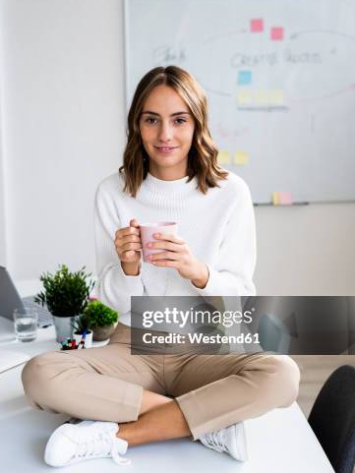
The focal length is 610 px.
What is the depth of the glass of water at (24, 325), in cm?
165.7
